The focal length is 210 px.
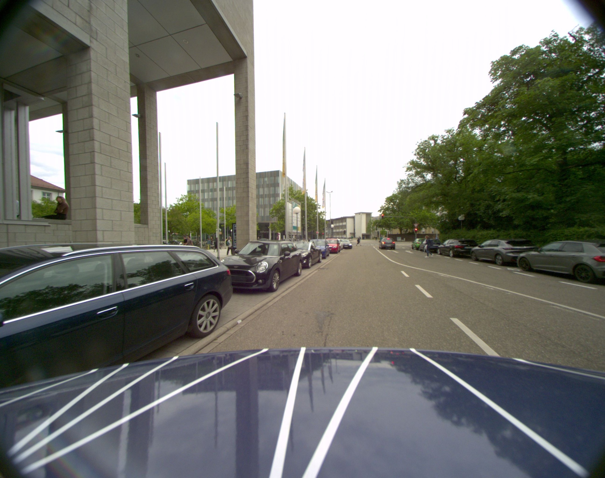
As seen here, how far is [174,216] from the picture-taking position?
31.3 metres

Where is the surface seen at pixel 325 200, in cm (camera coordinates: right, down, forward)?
(312, -572, 2991)

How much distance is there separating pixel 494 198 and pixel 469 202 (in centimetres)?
669

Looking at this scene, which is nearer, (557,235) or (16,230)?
(16,230)

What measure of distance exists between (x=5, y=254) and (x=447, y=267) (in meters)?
15.7

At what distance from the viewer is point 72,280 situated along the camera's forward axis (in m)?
2.02

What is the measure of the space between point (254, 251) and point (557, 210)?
16293 mm

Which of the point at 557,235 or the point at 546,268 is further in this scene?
the point at 557,235

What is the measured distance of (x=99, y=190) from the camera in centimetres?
383

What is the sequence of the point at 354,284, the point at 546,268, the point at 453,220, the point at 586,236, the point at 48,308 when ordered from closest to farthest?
the point at 48,308
the point at 354,284
the point at 546,268
the point at 586,236
the point at 453,220

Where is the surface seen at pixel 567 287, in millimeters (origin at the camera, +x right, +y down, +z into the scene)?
(8699, 1507, 7013)

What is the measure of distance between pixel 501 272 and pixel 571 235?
170 inches

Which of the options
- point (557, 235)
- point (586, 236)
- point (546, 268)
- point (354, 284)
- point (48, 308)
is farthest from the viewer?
point (557, 235)

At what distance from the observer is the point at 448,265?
1254 cm

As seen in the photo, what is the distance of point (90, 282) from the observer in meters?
2.10

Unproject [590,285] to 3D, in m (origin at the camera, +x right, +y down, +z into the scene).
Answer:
(9.32, 1.42, 6.90)

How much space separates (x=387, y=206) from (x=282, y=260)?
7603 cm

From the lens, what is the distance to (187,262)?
3.32m

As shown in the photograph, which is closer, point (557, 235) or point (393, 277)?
point (393, 277)

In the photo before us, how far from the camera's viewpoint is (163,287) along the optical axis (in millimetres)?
3081

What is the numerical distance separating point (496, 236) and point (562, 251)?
33.6ft

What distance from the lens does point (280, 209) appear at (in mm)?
42912

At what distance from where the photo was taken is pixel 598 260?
22.0 ft
